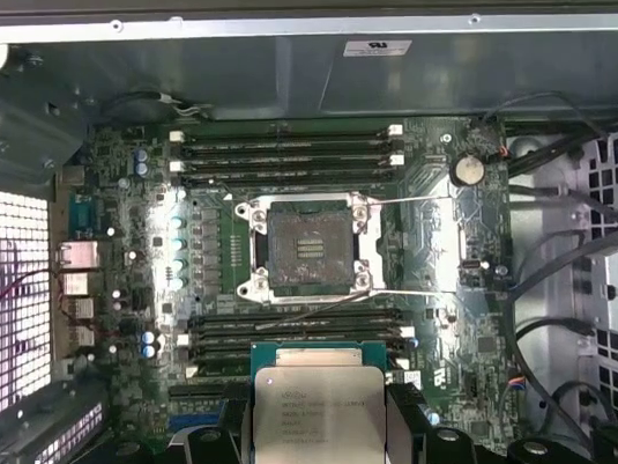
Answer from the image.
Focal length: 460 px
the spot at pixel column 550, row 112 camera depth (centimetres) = 33.1
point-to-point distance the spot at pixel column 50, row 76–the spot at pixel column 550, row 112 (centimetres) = 32.2
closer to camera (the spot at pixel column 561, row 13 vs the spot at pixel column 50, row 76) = spot at pixel column 561, row 13
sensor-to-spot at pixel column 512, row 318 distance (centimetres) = 32.1
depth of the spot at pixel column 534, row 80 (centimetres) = 26.2
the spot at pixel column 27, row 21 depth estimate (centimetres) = 16.7
